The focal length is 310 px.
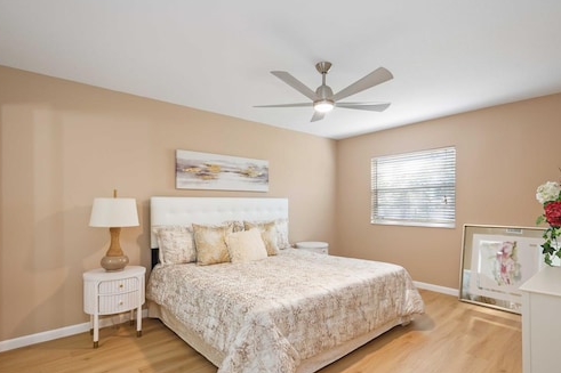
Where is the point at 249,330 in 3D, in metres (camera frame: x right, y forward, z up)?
(-0.19, 1.93, -0.92)

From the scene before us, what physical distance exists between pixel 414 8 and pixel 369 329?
2435 mm

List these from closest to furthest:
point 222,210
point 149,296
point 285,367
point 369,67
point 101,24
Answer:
1. point 285,367
2. point 101,24
3. point 369,67
4. point 149,296
5. point 222,210

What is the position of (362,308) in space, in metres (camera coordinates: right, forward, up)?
(0.71, 2.56, -1.05)

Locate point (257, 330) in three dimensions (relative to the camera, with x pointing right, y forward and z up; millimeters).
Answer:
(-140, 1925, -917)

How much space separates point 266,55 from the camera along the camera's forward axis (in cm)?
258

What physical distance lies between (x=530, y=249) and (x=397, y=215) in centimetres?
175

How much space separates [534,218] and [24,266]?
5.30 metres

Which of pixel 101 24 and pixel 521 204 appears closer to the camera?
pixel 101 24

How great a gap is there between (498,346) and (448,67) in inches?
99.6

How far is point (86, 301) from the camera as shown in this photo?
285cm

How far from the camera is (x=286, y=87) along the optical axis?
10.5ft

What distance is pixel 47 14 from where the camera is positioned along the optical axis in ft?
6.97

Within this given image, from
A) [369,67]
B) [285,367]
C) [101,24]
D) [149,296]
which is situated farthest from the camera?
[149,296]

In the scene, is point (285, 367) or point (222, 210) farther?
point (222, 210)

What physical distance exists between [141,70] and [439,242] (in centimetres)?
418

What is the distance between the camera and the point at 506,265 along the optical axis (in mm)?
3566

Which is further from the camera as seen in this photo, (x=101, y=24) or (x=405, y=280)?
(x=405, y=280)

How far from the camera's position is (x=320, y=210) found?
5411 mm

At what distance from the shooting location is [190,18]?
2132 mm

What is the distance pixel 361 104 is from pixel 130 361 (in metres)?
2.98

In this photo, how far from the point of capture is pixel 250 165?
14.7 ft

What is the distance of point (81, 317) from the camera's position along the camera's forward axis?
10.3 feet
